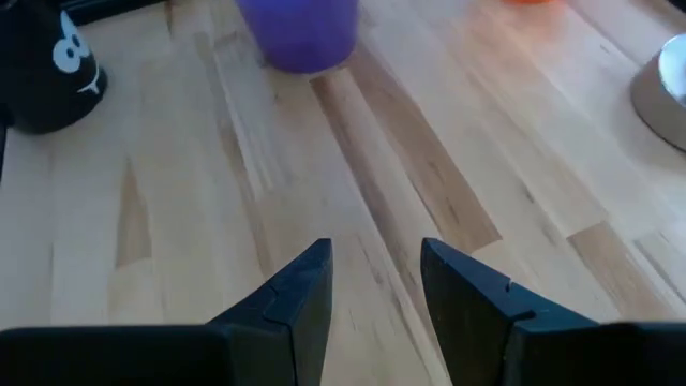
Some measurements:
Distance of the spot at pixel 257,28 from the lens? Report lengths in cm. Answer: approximately 33.5 cm
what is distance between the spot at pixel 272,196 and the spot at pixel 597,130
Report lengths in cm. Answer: approximately 30.3 cm
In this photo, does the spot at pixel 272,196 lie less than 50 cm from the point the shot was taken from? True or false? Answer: true
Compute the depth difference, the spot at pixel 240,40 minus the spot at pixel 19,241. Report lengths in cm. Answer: approximately 10.4 cm
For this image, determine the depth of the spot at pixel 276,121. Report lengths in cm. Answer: approximately 34.7 cm
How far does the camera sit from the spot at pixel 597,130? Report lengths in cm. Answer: approximately 31.7 cm
